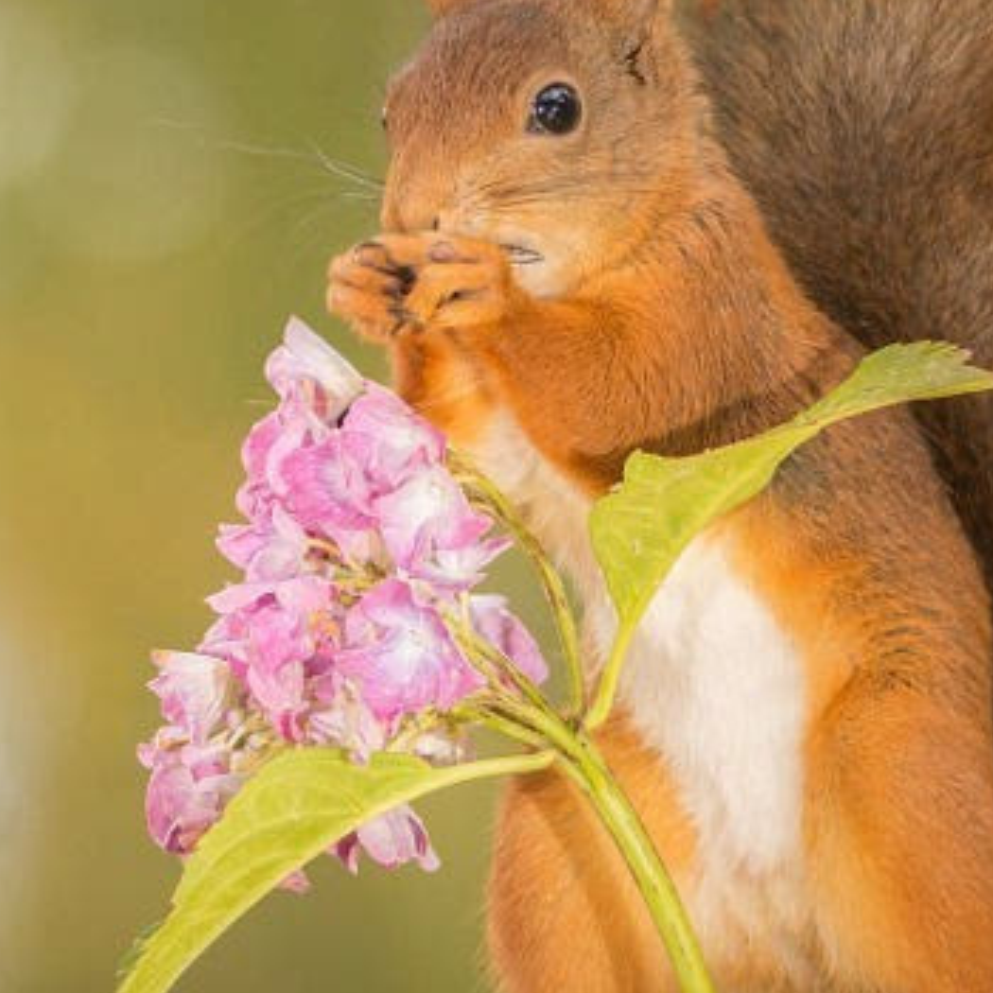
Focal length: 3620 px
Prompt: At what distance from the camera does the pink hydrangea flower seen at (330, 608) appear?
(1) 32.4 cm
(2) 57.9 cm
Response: (2) 57.9 cm

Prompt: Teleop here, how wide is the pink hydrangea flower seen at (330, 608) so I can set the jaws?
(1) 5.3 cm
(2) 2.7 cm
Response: (1) 5.3 cm

